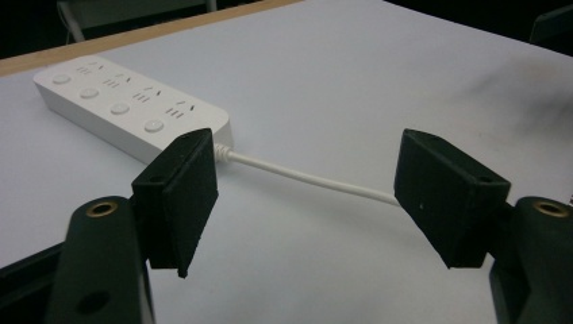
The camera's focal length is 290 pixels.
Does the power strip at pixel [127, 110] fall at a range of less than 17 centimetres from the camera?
no
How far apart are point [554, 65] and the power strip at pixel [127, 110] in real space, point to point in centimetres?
56.9 centimetres
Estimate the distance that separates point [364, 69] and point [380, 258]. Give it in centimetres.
27.7 centimetres
